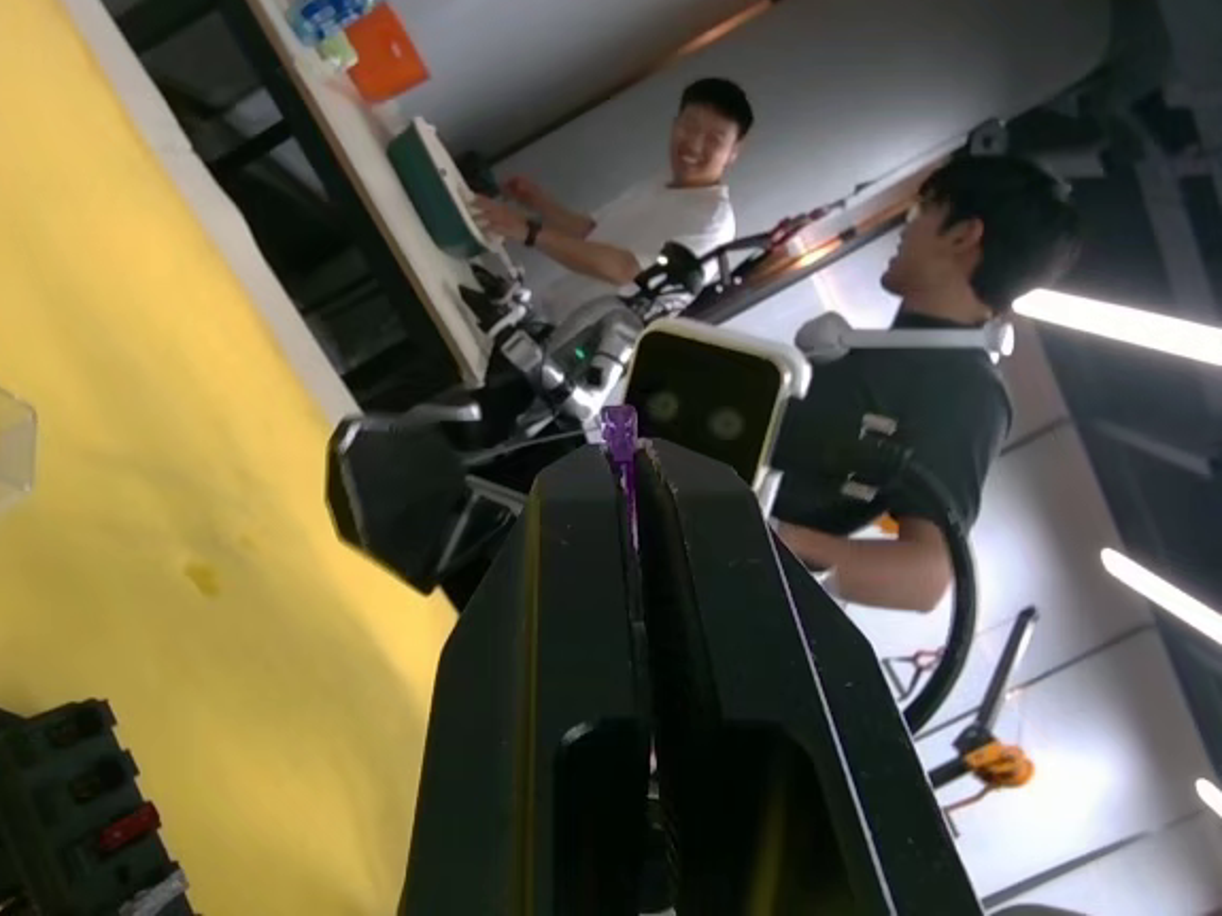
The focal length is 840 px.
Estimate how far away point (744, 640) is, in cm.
6.3
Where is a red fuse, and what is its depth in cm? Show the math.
Position in the image: (143, 821)
Edges: (99, 848), (155, 813)
Size in pixels = sqrt((155 - 99)^2 + (848 - 813)^2) = 66 px
Physical size: about 1.6 cm
Distance = focal length * physical size / size in pixels = 840 * 1.6 / 66 = 20.4 cm
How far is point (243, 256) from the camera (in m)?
0.634
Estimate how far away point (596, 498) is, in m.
0.078
